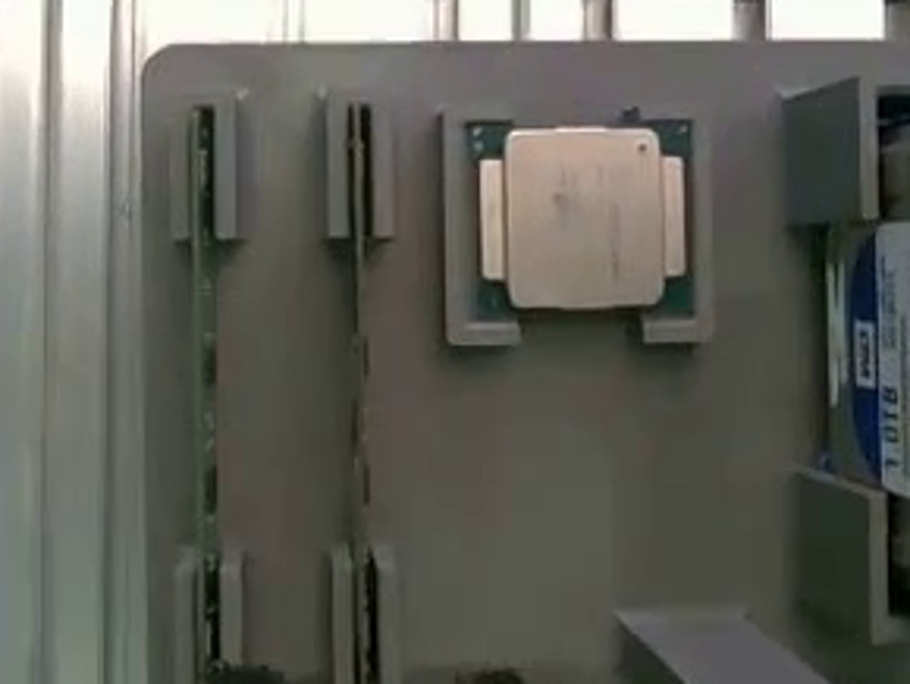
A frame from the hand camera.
(1) Ignore everything else; how wide is the square silver processor at pixel <585, 186>?
(A) 0.021 m (B) 0.038 m
Solution: B
